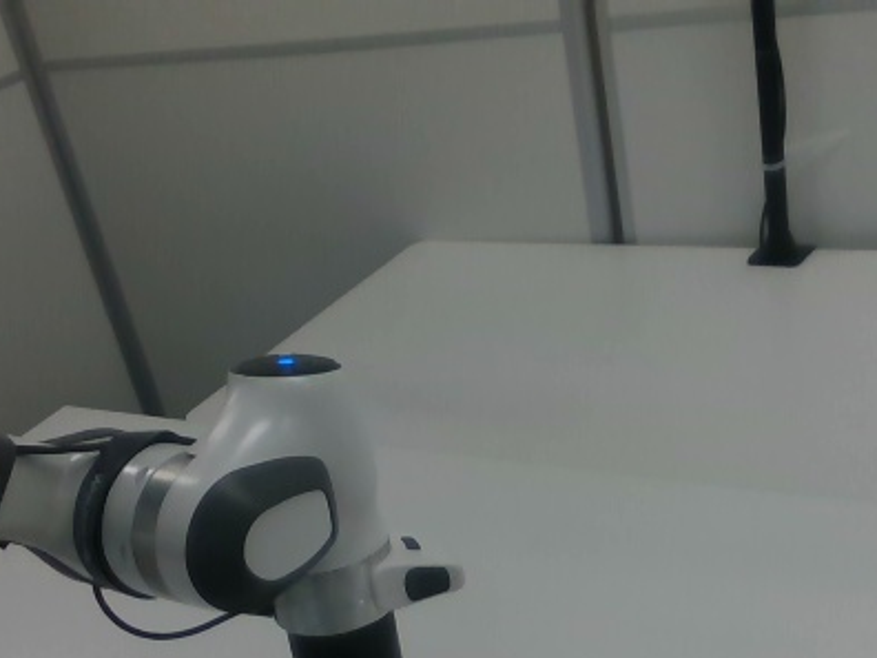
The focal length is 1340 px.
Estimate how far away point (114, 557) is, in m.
0.797
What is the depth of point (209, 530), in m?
0.759
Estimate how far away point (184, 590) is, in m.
0.776
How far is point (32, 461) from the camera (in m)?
0.791
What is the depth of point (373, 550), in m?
0.875
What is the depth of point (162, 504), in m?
0.770
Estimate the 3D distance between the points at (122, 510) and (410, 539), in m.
0.209
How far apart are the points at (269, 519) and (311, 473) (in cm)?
4.6
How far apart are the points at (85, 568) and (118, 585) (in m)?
0.023
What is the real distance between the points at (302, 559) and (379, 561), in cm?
8.5
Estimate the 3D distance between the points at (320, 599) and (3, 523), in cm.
19.9
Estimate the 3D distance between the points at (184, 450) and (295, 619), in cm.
14.4
